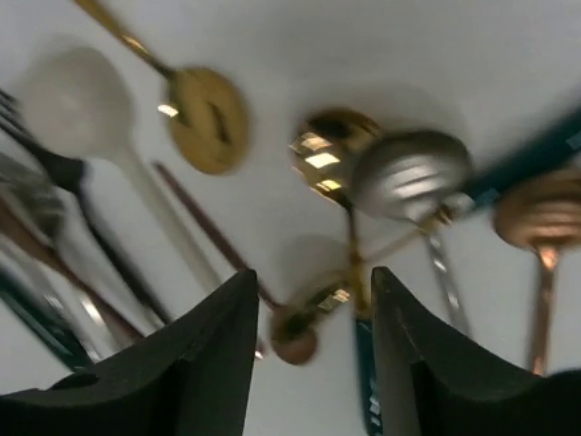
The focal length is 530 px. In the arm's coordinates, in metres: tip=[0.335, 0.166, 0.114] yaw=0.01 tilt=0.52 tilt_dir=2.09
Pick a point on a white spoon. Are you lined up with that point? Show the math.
White spoon: pixel (77, 108)
Spot straight below the gripper: (363, 193)
Offset right in the image ~ -0.123 m
Offset up in the image ~ 0.029 m
Image right, in the arm's axes = (cos(yaw), sin(yaw)) = (cos(0.01), sin(0.01)) = (1.000, 0.010)
Image up, in the arm's axes = (-sin(yaw), cos(yaw)) = (-0.010, 1.000)
Move = offset right * image right + offset up * image up = -0.123 * (1.000, 0.010) + 0.029 * (-0.010, 1.000) = (-0.123, 0.028) m
Goal = tip + move = (0.335, 0.166) + (-0.123, 0.028) = (0.212, 0.194) m
Length of the move = sqrt((-0.123)**2 + 0.028**2) = 0.126 m
Lined up (within 0.02 m)? 0.126 >= 0.02, so no
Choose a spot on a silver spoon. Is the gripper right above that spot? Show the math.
Silver spoon: pixel (407, 170)
Spot straight below the gripper: (363, 193)
Offset right in the image ~ 0.017 m
Offset up in the image ~ 0.012 m
Image right, in the arm's axes = (cos(yaw), sin(yaw)) = (cos(0.01), sin(0.01)) = (1.000, 0.010)
Image up, in the arm's axes = (-sin(yaw), cos(yaw)) = (-0.010, 1.000)
Move = offset right * image right + offset up * image up = 0.017 * (1.000, 0.010) + 0.012 * (-0.010, 1.000) = (0.017, 0.012) m
Goal = tip + move = (0.335, 0.166) + (0.017, 0.012) = (0.352, 0.178) m
Length of the move = sqrt(0.017**2 + 0.012**2) = 0.021 m
Lined up (within 0.02 m)? 0.021 >= 0.02, so no
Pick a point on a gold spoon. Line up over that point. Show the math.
Gold spoon: pixel (561, 210)
Spot straight below the gripper: (363, 193)
Offset right in the image ~ 0.073 m
Offset up in the image ~ 0.001 m
Image right, in the arm's axes = (cos(yaw), sin(yaw)) = (cos(0.01), sin(0.01)) = (1.000, 0.010)
Image up, in the arm's axes = (-sin(yaw), cos(yaw)) = (-0.010, 1.000)
Move = offset right * image right + offset up * image up = 0.073 * (1.000, 0.010) + 0.001 * (-0.010, 1.000) = (0.073, 0.002) m
Goal = tip + move = (0.335, 0.166) + (0.073, 0.002) = (0.408, 0.168) m
Length of the move = sqrt(0.073**2 + 0.002**2) = 0.073 m
Lined up to begin with (within 0.02 m)? 0.073 >= 0.02, so no
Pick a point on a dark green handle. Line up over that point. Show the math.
Dark green handle: pixel (53, 332)
Spot straight below the gripper: (363, 193)
Offset right in the image ~ -0.189 m
Offset up in the image ~ -0.113 m
Image right, in the arm's axes = (cos(yaw), sin(yaw)) = (cos(0.01), sin(0.01)) = (1.000, 0.010)
Image up, in the arm's axes = (-sin(yaw), cos(yaw)) = (-0.010, 1.000)
Move = offset right * image right + offset up * image up = -0.189 * (1.000, 0.010) + (-0.113) * (-0.010, 1.000) = (-0.188, -0.115) m
Goal = tip + move = (0.335, 0.166) + (-0.188, -0.115) = (0.147, 0.051) m
Length of the move = sqrt((-0.188)**2 + (-0.115)**2) = 0.220 m
Lined up to begin with (within 0.02 m)? 0.220 >= 0.02, so no
